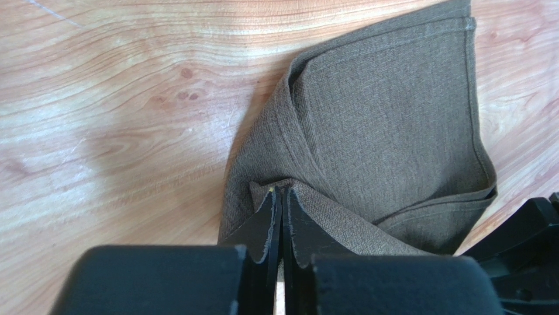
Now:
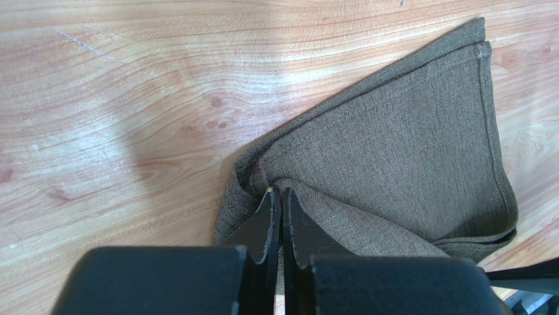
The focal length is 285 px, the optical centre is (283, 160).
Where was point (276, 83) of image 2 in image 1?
[245, 56]
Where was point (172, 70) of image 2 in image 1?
[139, 38]
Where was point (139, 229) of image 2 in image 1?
[110, 205]
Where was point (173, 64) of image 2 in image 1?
[140, 33]
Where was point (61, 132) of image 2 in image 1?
[20, 100]
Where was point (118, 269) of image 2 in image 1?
on the gripper
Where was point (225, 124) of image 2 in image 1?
[196, 96]
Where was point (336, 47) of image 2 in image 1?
[302, 23]
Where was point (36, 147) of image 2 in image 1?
out of view
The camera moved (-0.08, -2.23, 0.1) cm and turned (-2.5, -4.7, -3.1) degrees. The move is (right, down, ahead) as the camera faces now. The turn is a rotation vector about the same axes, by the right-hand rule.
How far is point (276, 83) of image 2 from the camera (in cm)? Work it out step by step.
Match in image 1: (245, 56)
Lens distortion: small
With the camera's turn undone = (245, 56) rotated by (2.5, 4.7, 3.1) degrees = (274, 41)
Shift in y = 41 − 83 = -42 px
Pixels from centre = 41 − 160 = -119 px
Depth = (focal length × move down − pixels from centre × move ahead) / shift = (285 × (-2.23) − (-119) × 0.1) / (-42) = (-635.55 − (-11.9)) / (-42) = -623.65 / (-42) = 14.8 cm
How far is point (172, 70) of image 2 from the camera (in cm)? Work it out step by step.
Match in image 1: (139, 38)
Lens distortion: small
With the camera's turn undone = (139, 38) rotated by (2.5, 4.7, 3.1) degrees = (172, 21)
Shift in y = 21 − 70 = -49 px
Pixels from centre = 21 − 160 = -139 px
Depth = (focal length × move down − pixels from centre × move ahead) / shift = (285 × (-2.23) − (-139) × 0.1) / (-49) = (-635.55 − (-13.9)) / (-49) = -621.65 / (-49) = 12.7 cm
